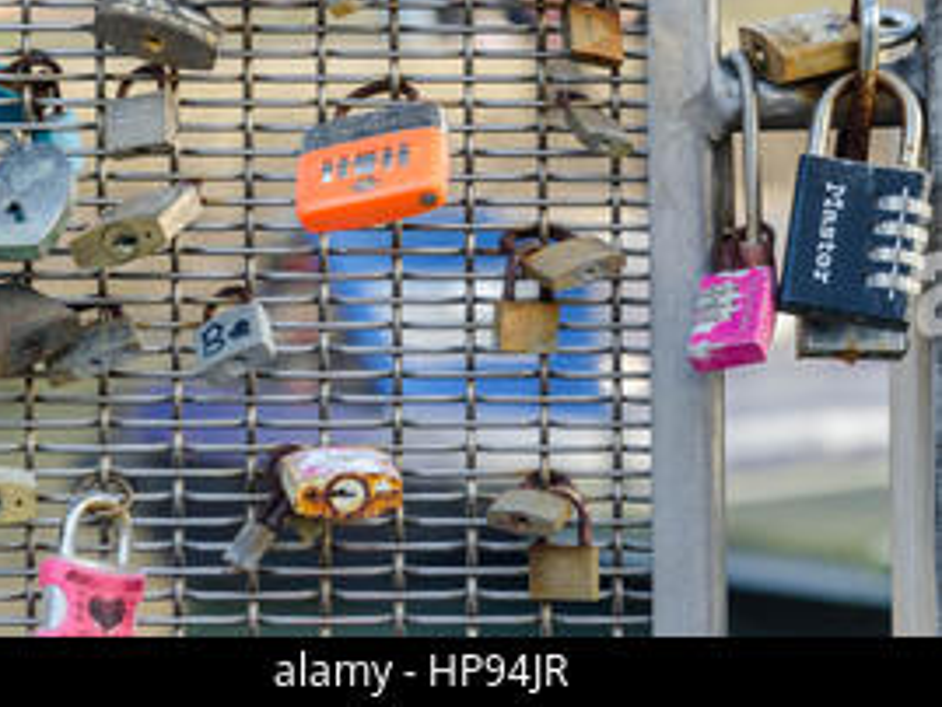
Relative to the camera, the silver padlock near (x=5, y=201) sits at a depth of 0.897 m.
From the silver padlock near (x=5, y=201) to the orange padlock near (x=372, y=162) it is 0.097 m.
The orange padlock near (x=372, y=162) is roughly 0.045 m across.
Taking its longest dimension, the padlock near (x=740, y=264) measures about 0.084 m.
